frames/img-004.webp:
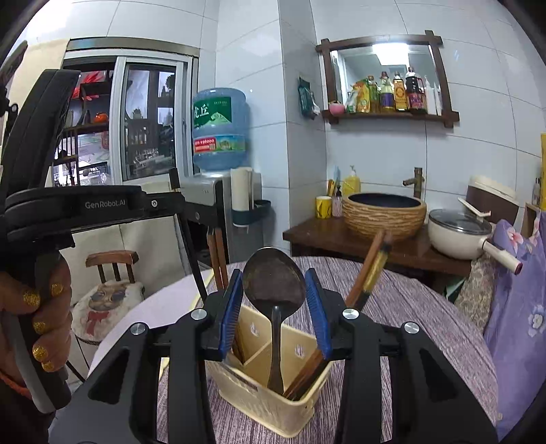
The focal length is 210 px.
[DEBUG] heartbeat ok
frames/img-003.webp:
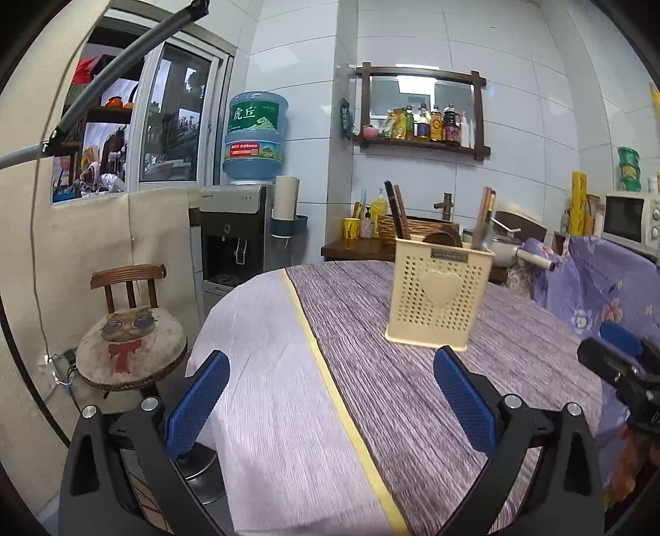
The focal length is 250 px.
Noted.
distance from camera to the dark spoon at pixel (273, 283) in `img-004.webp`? 11.1 cm
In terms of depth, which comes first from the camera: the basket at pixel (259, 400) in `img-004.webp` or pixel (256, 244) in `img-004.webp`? the basket at pixel (259, 400) in `img-004.webp`
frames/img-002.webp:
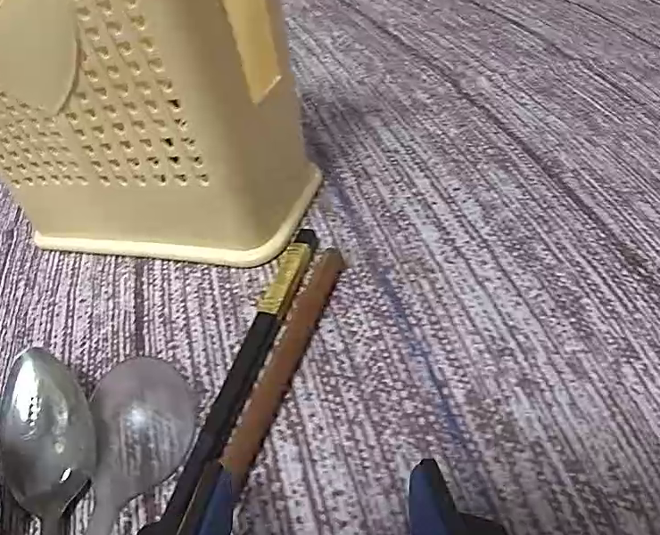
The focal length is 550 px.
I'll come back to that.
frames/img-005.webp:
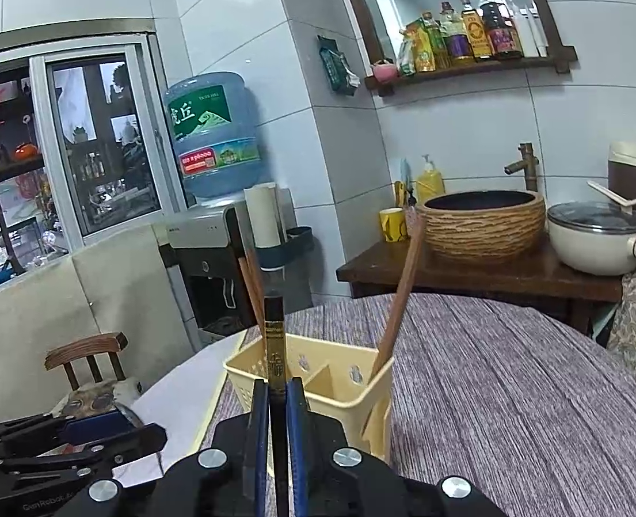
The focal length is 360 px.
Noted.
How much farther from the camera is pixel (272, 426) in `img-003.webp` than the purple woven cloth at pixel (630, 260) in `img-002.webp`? 3.6 cm
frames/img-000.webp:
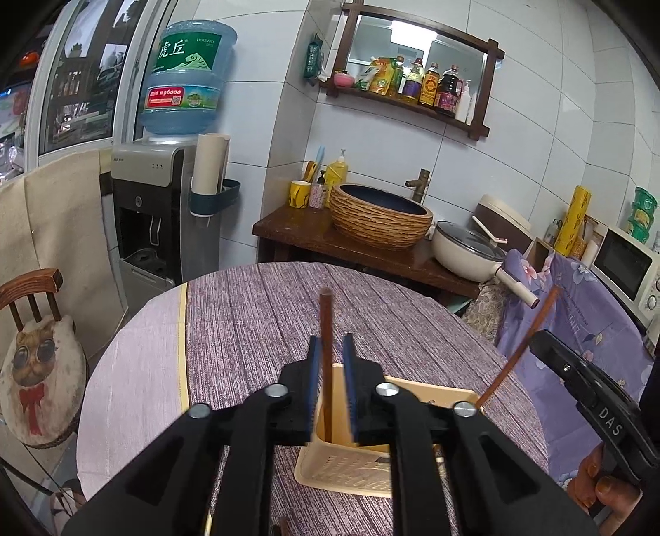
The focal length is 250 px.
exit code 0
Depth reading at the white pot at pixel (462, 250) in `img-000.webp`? 70.8 cm
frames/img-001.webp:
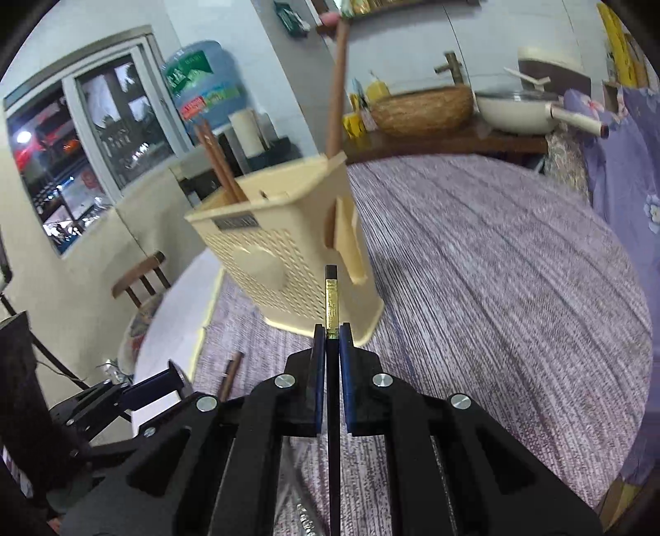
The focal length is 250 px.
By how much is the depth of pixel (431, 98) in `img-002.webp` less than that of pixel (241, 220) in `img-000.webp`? 59.2 cm
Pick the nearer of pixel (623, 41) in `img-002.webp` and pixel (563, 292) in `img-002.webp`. pixel (563, 292) in `img-002.webp`
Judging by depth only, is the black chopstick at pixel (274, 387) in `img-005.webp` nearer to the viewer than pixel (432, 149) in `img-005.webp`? yes
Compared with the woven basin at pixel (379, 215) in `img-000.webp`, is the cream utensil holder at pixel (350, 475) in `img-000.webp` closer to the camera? yes
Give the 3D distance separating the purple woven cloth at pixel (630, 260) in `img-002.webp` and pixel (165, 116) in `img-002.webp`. 15.8 cm
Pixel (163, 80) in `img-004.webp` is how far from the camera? 84.0 cm
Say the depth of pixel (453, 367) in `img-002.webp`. 14.9 cm
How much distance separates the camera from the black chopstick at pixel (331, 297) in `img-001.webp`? 12.8 cm
